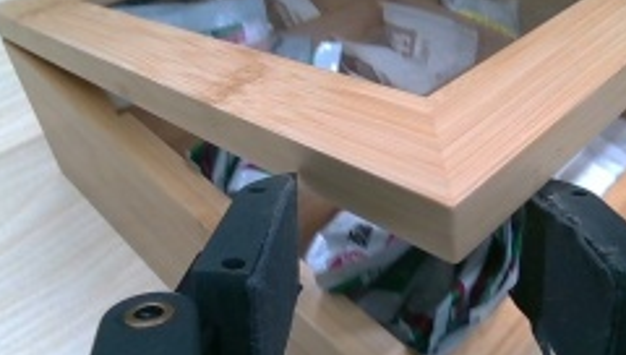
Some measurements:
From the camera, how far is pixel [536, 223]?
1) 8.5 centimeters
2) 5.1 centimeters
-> 1
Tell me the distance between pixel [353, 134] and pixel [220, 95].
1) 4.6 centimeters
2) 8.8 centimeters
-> 1
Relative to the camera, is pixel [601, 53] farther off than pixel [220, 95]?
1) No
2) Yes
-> 1
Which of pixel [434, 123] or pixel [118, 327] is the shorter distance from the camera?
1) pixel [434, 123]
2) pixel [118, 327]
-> 2
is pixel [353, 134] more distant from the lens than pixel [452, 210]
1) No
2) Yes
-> 2
